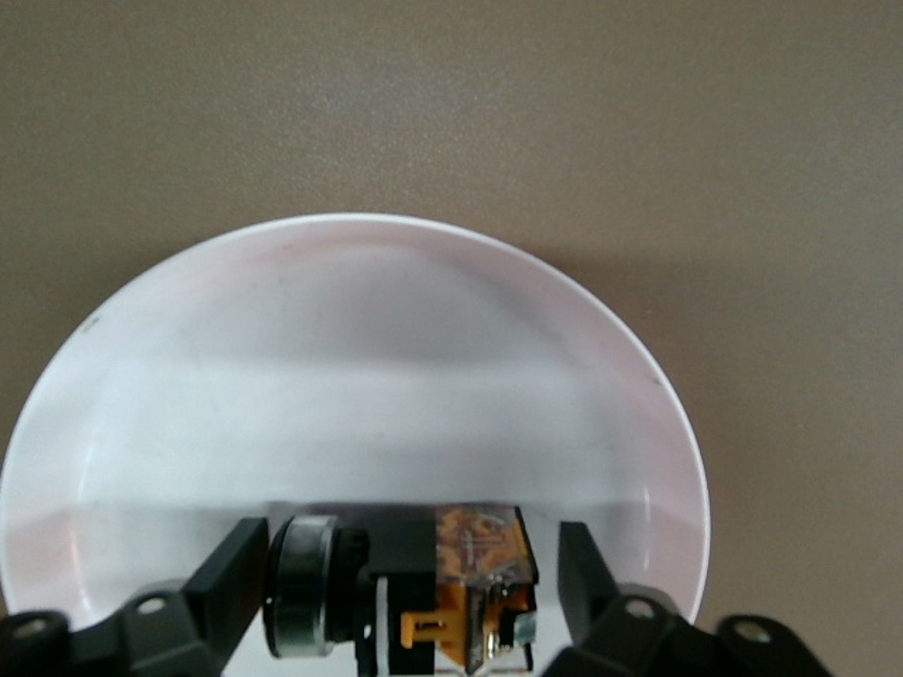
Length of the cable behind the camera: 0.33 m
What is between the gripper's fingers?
A small black and orange mechanical device
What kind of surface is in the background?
A plain brownish-tan surface
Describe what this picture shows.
Two black gripper fingers are on either side of a small black and orange mechanical device, over a round white dish on a plain brownish-tan surface.
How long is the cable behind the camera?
0.33 m
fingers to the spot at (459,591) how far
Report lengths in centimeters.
3.7 centimeters
